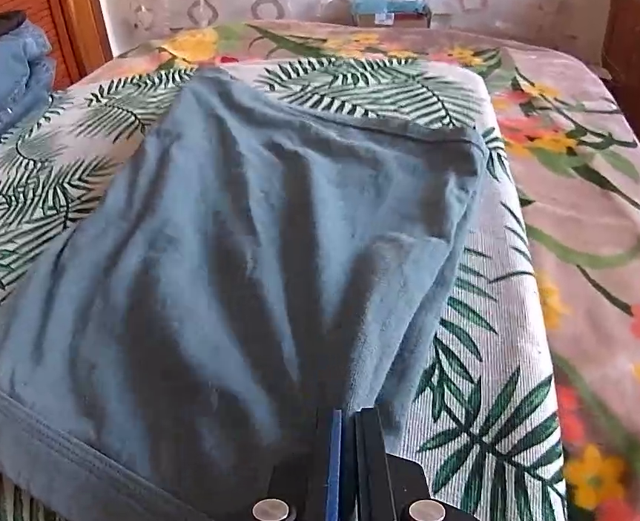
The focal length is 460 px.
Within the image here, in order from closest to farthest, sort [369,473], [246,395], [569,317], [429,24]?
[369,473] < [246,395] < [569,317] < [429,24]

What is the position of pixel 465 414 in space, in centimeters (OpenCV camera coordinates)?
(5.0, 5.3, 14.7)

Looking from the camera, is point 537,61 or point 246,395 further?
point 537,61

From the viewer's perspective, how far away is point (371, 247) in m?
0.195

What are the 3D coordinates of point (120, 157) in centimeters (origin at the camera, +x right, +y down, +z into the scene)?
(-14.6, -7.8, 31.0)

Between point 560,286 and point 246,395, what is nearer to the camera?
point 246,395

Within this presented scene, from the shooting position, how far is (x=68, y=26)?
1166mm

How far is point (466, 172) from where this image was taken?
0.788 feet

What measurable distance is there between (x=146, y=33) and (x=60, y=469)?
2400 millimetres

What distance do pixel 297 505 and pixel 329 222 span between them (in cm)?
14.6

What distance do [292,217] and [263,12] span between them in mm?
2036

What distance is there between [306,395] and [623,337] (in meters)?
0.482

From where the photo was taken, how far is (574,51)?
165.9 centimetres

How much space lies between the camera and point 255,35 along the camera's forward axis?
1.266 metres

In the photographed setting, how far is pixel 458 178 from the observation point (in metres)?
0.238

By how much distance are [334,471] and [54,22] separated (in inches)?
59.86

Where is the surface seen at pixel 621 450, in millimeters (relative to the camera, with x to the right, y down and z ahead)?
(298, 181, 354)

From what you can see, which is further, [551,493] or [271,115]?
[271,115]

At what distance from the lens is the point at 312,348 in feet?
0.516

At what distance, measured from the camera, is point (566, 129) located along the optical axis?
0.810 m

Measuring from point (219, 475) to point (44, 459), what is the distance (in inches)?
2.69

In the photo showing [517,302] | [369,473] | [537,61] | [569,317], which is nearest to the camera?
[369,473]

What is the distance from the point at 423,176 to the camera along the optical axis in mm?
243
